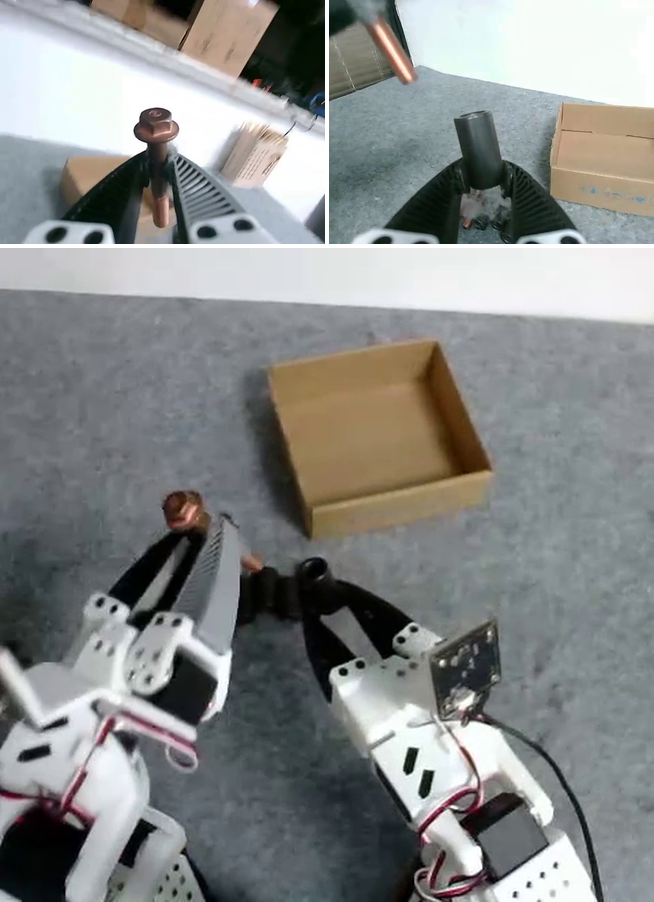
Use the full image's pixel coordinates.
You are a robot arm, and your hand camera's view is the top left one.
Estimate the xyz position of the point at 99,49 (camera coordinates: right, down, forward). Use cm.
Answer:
(-12.2, -13.8, 43.9)

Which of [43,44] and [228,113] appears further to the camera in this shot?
[228,113]

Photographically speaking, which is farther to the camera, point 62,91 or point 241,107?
point 241,107

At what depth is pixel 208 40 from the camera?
1.710 feet

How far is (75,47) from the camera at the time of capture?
42.2cm

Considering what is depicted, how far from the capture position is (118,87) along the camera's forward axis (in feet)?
1.603

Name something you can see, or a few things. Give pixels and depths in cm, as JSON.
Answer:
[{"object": "copper bolt", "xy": [156, 127], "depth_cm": 10.8}]

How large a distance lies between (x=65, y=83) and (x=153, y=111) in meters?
0.381

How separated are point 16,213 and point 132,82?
1.012ft

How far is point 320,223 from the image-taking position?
1.084 metres

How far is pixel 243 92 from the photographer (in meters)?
0.597

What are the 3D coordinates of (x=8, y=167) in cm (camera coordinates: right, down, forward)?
(-26.1, 7.6, 38.6)

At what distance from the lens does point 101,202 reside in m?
0.091

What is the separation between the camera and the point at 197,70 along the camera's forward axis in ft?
1.710

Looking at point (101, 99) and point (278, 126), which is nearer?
point (101, 99)

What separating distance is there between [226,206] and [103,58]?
0.419m

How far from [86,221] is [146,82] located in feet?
1.452

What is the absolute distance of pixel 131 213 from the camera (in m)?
0.093
